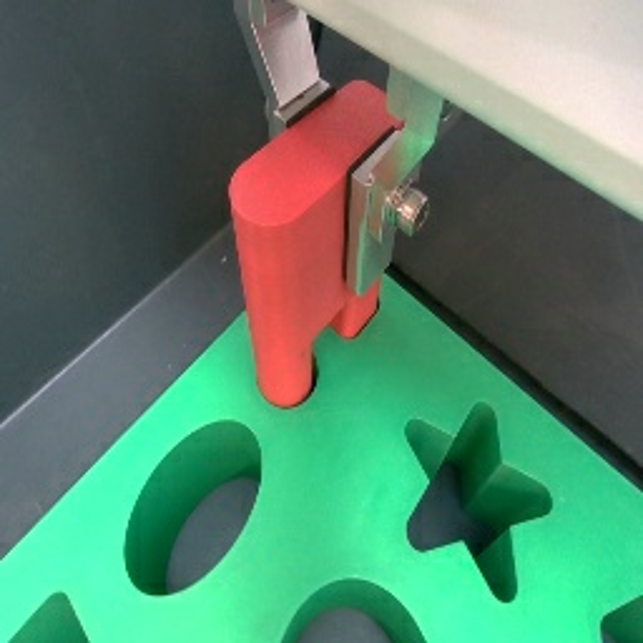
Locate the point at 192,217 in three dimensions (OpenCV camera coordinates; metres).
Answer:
(-0.081, -0.052, 0.260)

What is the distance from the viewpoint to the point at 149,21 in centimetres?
20.6

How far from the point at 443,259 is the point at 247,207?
16.4 centimetres

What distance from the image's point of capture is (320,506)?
140mm

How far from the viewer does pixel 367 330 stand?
0.586 feet

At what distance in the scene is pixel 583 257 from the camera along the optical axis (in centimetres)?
20.1

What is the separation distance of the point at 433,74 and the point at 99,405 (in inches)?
8.41

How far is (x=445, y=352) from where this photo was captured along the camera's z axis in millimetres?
174

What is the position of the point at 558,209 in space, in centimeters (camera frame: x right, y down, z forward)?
(13.0, -4.4, 20.6)

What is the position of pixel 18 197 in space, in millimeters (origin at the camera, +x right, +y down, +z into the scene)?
(-144, -45, 189)

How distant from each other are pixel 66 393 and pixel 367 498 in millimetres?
179

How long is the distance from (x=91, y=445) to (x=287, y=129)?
168 millimetres

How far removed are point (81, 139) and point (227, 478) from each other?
150 millimetres

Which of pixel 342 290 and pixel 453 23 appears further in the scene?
pixel 342 290

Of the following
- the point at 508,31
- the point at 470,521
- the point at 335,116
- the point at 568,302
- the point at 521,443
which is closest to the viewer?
the point at 508,31

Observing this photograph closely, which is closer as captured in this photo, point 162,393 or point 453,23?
point 453,23

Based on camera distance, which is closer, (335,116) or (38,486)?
(335,116)

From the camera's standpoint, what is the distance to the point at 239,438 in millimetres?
166

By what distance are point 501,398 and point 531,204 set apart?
0.314 ft

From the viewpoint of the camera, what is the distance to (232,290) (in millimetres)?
255

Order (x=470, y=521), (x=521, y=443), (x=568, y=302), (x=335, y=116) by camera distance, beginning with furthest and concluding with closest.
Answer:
(x=568, y=302), (x=470, y=521), (x=521, y=443), (x=335, y=116)

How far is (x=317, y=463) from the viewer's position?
14.8cm

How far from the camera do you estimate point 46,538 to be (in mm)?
140
